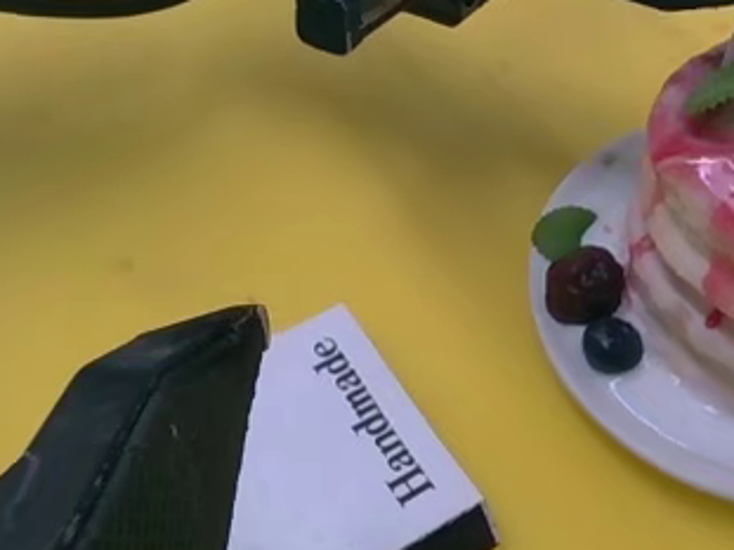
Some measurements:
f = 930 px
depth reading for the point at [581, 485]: 206 mm.
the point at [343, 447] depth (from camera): 204 mm.
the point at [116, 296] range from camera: 249 mm.
